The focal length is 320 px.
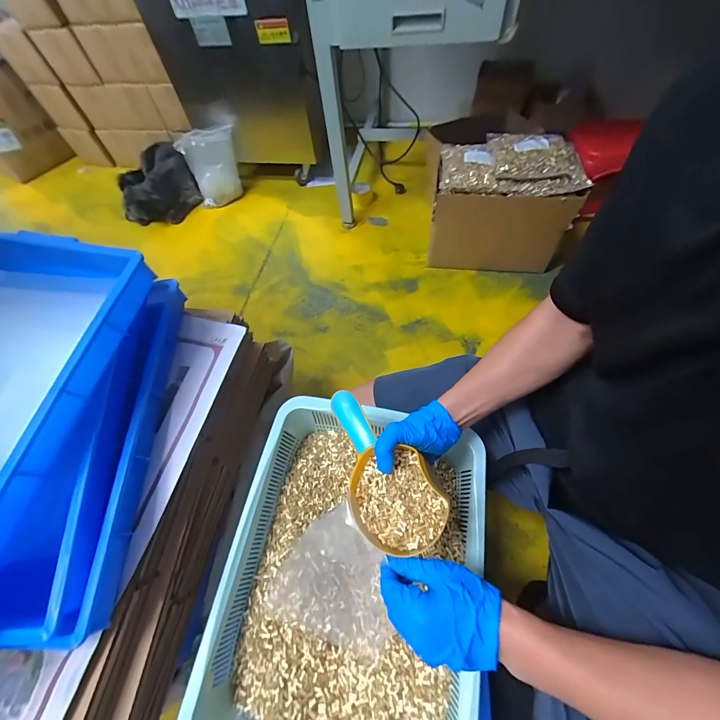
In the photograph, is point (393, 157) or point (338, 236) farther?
point (393, 157)

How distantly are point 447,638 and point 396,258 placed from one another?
0.958 m

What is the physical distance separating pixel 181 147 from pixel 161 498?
1.227 meters

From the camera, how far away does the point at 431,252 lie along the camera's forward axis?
986mm

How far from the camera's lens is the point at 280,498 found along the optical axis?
0.507m

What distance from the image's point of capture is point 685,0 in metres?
1.163

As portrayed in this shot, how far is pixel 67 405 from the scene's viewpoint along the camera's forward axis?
0.332 meters

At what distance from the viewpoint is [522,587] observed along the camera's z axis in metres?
0.613

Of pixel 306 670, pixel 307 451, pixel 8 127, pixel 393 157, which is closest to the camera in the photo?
pixel 306 670

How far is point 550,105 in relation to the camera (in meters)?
1.185

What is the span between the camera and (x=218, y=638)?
40.0 centimetres

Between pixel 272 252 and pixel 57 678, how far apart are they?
3.526ft

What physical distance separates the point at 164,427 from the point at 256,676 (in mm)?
336

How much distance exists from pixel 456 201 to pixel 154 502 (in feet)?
2.908

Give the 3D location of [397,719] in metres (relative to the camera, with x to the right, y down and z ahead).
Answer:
(0.043, 0.417, 0.374)

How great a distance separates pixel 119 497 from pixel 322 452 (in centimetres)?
26.9

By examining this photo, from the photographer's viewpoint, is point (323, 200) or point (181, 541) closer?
point (181, 541)

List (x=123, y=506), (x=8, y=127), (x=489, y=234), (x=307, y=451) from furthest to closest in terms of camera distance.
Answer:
(x=8, y=127)
(x=489, y=234)
(x=307, y=451)
(x=123, y=506)

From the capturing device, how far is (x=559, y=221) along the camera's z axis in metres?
0.830

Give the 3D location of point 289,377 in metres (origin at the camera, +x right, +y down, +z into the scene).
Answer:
(-0.137, 0.034, 0.630)

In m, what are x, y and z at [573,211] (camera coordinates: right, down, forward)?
(0.535, -0.372, 0.810)

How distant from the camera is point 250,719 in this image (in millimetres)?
396

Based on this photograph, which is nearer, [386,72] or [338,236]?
[338,236]
